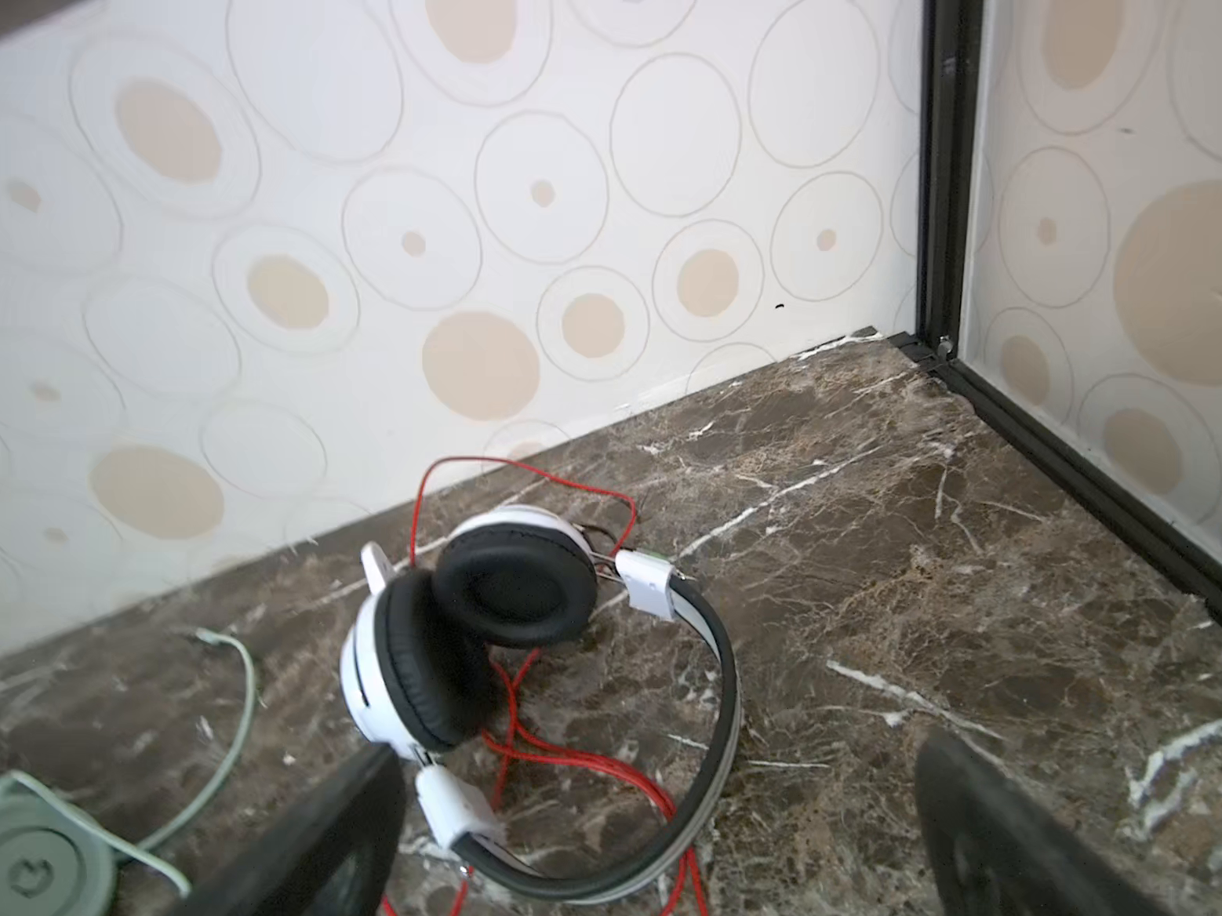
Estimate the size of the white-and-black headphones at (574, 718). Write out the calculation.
True size ≈ 20.6 cm
Endpoints: (353, 627), (725, 781)
Apparent size = √((725 - 353)² + (781 - 627)²) = 403 px
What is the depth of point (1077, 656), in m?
0.263
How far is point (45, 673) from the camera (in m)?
0.518
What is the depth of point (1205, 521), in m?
0.327
